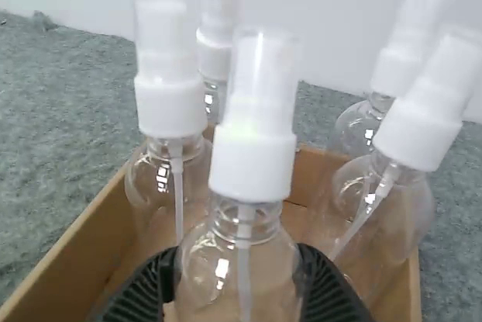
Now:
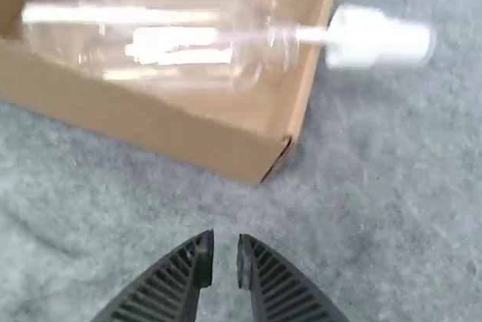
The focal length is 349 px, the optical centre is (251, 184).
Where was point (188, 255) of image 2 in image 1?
on the gripper
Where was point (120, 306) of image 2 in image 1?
on the gripper
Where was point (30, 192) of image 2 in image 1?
out of view
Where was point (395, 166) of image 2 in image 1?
out of view
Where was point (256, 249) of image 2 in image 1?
on the gripper
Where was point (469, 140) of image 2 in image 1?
out of view
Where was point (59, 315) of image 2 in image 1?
out of view
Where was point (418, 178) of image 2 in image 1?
out of view
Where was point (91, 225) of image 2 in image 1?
out of view
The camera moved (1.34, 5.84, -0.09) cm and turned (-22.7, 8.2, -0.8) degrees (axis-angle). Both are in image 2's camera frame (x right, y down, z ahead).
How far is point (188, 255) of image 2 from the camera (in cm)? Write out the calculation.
In image 1: it moves with the camera, so can't triangulate
Depth ≈ 11.7 cm
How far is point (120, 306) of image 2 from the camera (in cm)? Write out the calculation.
In image 1: it moves with the camera, so can't triangulate
Depth ≈ 9.2 cm
